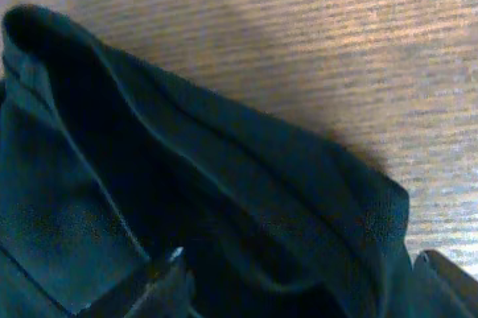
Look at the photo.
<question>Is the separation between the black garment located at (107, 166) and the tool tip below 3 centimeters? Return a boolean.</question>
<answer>False</answer>
